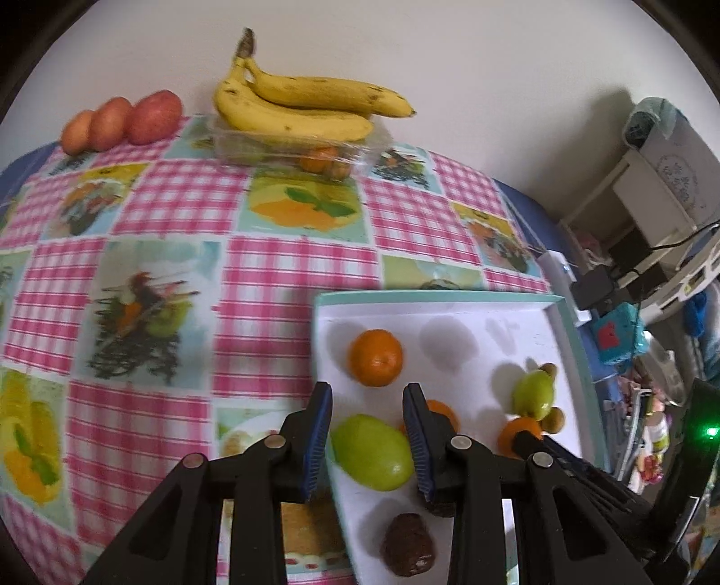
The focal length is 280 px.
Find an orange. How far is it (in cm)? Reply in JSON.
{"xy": [376, 358], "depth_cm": 16.6}
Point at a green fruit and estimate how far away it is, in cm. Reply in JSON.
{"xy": [372, 452], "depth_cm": 13.4}
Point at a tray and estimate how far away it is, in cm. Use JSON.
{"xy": [432, 298], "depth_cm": 21.2}
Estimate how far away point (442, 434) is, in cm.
8.0
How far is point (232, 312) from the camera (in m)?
0.18
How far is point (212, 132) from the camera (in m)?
0.18
